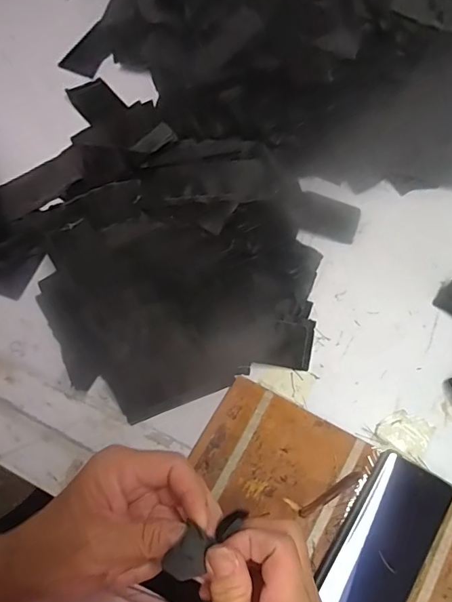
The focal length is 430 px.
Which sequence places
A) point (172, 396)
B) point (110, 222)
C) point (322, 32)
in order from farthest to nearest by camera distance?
point (322, 32) → point (110, 222) → point (172, 396)

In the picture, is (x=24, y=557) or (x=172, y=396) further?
(x=172, y=396)

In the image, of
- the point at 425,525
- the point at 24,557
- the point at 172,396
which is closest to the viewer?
the point at 24,557

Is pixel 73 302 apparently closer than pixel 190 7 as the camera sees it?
Yes

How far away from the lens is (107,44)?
2.215ft

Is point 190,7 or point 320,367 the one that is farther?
point 190,7

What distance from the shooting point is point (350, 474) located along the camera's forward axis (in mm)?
369

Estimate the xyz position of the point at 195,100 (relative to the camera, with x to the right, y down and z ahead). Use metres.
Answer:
(-0.030, -0.225, 0.574)

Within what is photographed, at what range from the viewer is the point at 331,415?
1.342ft

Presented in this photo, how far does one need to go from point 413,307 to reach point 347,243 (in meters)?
0.11

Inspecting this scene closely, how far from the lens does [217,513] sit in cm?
21.8

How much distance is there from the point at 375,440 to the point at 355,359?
0.09 meters

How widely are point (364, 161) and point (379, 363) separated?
258 mm

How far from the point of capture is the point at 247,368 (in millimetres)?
435

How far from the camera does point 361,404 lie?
0.41 metres

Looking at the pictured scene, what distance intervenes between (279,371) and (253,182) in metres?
0.20

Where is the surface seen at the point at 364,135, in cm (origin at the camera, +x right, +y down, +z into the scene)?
(17.3, -19.0, 55.5)

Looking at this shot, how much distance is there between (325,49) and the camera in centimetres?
55.4

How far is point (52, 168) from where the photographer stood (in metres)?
0.59

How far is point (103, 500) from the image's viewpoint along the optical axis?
0.697 feet

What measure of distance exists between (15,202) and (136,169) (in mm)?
154

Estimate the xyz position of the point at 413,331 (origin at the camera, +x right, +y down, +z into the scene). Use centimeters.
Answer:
(20.6, 3.8, 45.0)

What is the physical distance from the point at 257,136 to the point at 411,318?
0.28 m
